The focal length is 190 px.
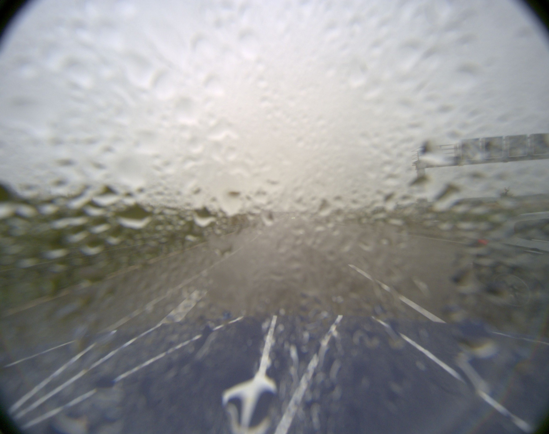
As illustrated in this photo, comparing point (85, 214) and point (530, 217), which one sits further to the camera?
point (85, 214)

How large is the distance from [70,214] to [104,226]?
1615mm

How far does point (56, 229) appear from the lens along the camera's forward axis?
30.1 feet

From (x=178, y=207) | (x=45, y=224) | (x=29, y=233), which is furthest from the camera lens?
(x=178, y=207)

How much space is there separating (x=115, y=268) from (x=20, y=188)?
29.3 feet

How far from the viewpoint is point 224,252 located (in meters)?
9.40

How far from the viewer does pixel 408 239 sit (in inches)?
202

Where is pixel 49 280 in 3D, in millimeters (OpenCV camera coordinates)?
(-4998, 1363, 4266)

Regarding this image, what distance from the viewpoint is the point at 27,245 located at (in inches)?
297

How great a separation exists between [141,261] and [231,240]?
6564 millimetres

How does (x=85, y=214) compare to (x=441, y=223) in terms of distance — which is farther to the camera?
(x=85, y=214)

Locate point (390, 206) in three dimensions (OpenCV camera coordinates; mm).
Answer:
(1799, -191, 3010)

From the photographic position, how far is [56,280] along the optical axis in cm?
444

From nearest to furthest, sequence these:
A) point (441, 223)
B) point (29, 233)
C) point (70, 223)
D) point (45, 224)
point (441, 223), point (29, 233), point (45, 224), point (70, 223)

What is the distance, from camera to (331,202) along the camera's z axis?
3633mm

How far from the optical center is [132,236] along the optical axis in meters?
12.3

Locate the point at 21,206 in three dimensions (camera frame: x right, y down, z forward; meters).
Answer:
(-11.67, -0.56, 8.85)

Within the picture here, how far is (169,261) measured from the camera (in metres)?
7.79

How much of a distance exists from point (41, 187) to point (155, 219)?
7.32 m

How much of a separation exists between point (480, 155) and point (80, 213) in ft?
90.3

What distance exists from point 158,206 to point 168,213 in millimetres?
1207

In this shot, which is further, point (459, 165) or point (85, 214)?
point (459, 165)

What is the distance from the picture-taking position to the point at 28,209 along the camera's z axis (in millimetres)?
9435
